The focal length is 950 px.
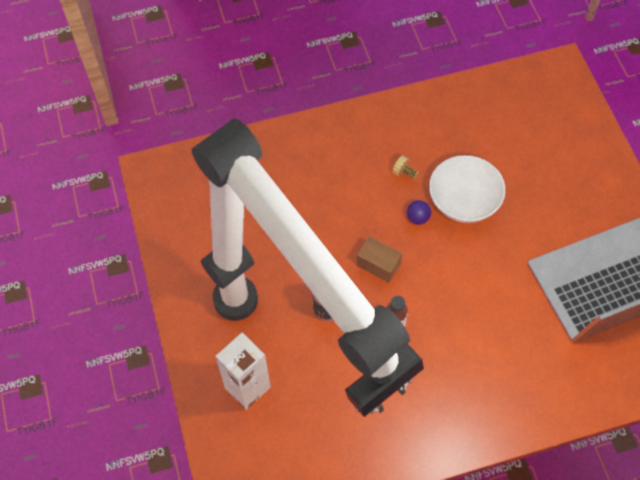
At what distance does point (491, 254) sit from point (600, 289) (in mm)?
248

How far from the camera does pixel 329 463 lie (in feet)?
6.339

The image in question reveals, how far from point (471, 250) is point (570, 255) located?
21.9cm

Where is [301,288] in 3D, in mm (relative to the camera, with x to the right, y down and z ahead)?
(-41, 107, 2112)

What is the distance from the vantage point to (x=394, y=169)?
2212 millimetres

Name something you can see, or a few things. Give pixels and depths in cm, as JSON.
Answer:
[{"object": "bolt", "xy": [404, 168], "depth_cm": 221.7}, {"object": "box", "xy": [243, 370], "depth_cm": 182.0}]

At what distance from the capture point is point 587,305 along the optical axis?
81.57 inches

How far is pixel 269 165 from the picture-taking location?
226.0 centimetres

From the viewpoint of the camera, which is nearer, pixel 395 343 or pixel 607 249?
pixel 395 343

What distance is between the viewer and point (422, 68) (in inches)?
128.22

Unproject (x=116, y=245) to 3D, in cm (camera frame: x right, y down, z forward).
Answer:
(-63.1, 1.7, 295.6)

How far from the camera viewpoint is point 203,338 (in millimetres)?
2060

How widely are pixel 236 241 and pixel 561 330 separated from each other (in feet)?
2.512

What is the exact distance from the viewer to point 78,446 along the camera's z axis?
2666 millimetres

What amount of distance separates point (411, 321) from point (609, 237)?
495mm

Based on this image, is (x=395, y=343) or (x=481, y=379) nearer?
(x=395, y=343)

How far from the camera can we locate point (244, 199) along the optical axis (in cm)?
143.7

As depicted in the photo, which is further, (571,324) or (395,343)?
(571,324)
